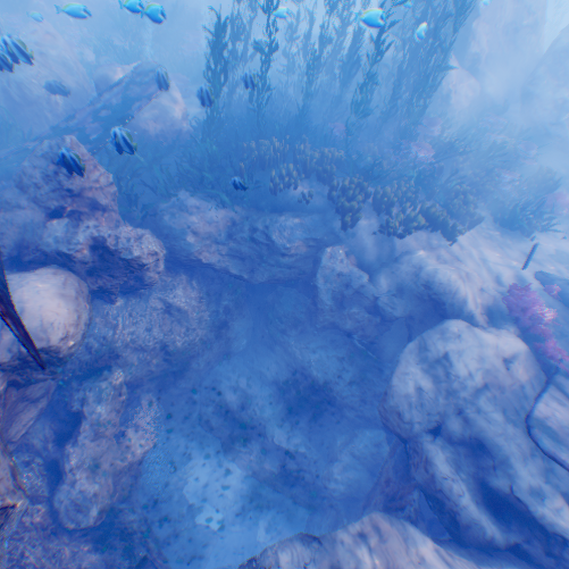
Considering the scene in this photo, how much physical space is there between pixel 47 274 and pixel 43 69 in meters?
9.32

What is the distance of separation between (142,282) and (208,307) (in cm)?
244

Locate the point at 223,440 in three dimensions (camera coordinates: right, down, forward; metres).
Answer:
(-2.14, 5.37, 12.40)

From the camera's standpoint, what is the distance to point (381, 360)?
10831 mm

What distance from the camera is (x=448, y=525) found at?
7.14m

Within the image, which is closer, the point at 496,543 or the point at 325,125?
the point at 496,543

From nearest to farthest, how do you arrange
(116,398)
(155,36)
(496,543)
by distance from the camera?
(496,543) → (116,398) → (155,36)

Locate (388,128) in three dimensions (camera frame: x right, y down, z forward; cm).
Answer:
(435, -653, 1554)

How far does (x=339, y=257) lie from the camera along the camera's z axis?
33.3 ft

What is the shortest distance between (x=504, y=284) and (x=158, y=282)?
956cm

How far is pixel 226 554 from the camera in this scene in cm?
1588

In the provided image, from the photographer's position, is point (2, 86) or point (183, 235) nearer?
point (183, 235)

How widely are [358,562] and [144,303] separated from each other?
281 inches

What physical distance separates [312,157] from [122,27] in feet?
46.2

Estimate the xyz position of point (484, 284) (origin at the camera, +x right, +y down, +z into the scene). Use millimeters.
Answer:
(5402, 3, 10134)

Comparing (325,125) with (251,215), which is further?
(325,125)

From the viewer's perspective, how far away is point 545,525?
644 centimetres

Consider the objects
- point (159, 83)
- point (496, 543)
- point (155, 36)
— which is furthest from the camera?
point (155, 36)

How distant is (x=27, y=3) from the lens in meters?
17.4

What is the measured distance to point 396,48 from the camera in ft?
51.7

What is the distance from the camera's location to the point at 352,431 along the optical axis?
11.2m

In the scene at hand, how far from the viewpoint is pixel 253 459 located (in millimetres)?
11732

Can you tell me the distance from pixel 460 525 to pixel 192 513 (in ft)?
34.0
